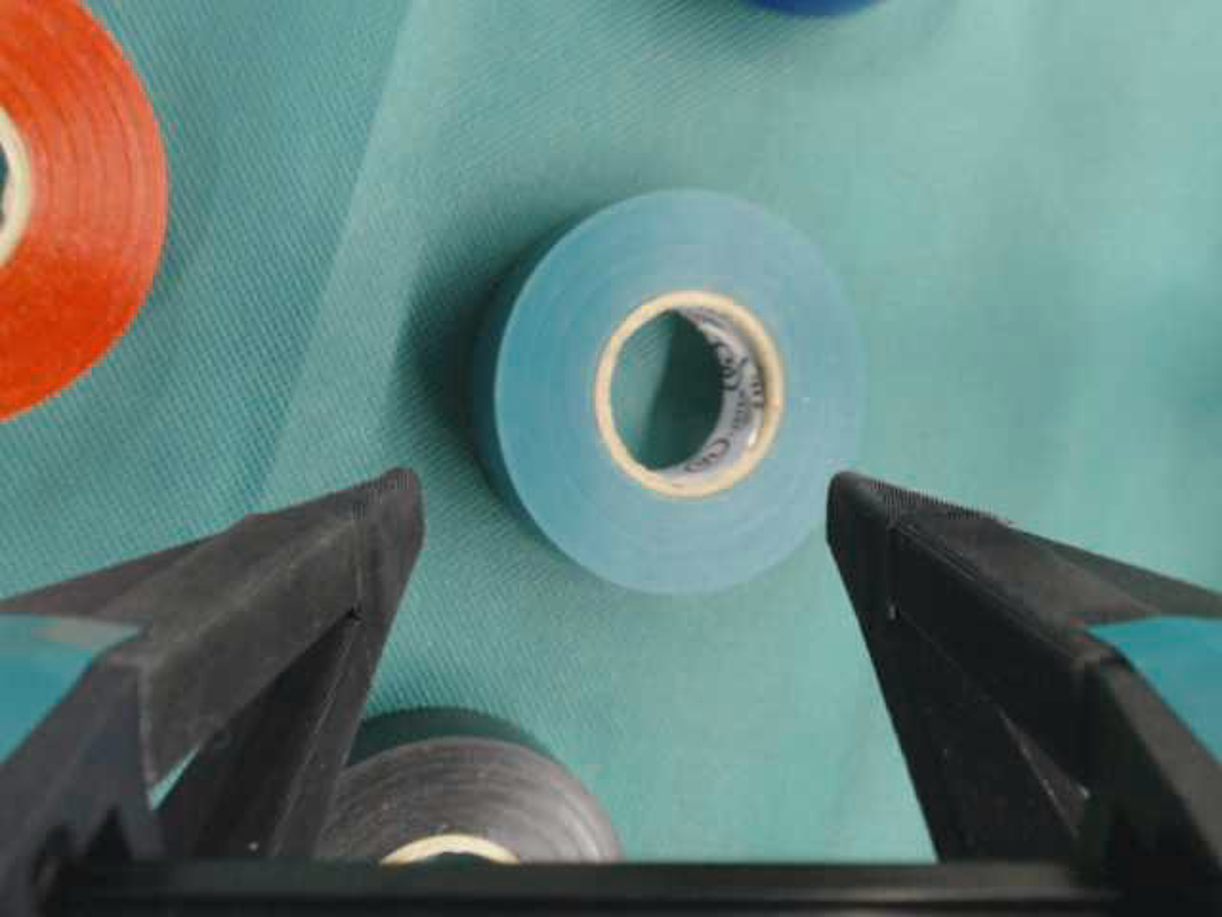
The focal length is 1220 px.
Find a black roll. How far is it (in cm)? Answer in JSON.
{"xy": [434, 782], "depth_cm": 20.5}
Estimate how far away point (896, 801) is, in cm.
26.0
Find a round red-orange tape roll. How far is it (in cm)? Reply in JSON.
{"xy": [86, 190], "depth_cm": 18.0}
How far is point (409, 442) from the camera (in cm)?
21.8
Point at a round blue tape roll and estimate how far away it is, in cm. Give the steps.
Location: (701, 524)
Endpoints: (539, 527), (816, 250)
Size in pixels = √((816 - 539)² + (527 - 250)²) = 392 px
Real size ≈ 7.3 cm
Distance = focal length × real size / size in pixels = 1220 × 7.3 / 392 = 22.7 cm
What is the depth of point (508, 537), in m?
0.226
